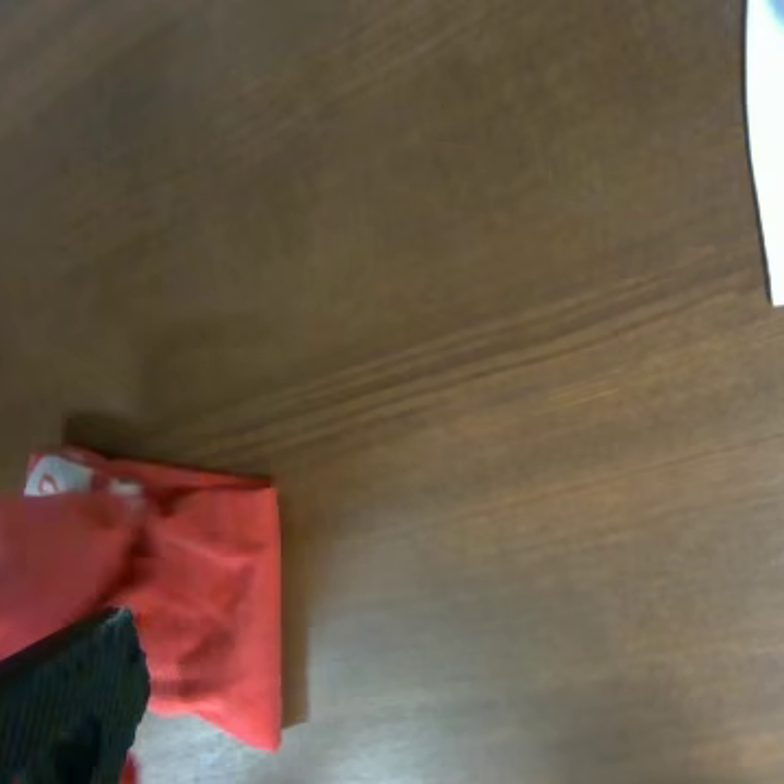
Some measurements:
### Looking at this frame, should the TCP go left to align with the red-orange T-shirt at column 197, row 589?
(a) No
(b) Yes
b

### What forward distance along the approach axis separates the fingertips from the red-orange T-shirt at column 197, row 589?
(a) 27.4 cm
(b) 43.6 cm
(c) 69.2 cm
a

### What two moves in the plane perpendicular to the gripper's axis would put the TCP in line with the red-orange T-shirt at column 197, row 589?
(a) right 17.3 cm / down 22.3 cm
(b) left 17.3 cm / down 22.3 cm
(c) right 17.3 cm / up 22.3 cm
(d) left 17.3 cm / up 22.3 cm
b

